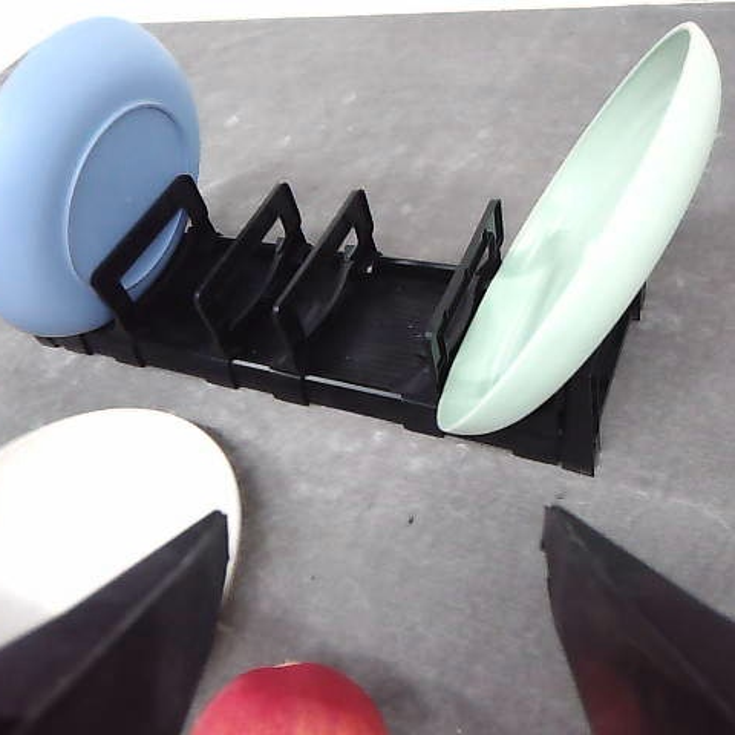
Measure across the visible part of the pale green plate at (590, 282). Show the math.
Physical span ≈ 16.5 cm
Edge pixels: (466, 433), (713, 54)
Apparent span = √((713 − 466)² + (433 − 54)²) = 452 px
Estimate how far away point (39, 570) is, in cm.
38.8
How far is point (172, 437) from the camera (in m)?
0.400
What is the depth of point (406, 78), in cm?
63.8
